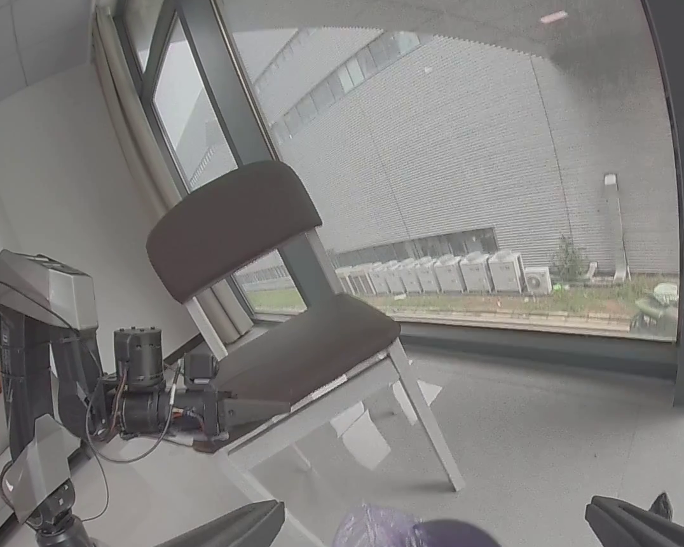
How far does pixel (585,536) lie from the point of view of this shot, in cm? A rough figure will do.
approx. 34 cm
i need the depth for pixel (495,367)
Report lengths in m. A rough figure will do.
approx. 0.86 m
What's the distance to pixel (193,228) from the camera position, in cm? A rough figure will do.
approx. 75 cm
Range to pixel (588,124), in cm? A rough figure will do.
approx. 54 cm
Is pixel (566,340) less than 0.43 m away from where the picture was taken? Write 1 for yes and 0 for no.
0
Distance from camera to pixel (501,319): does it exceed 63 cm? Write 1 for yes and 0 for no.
1
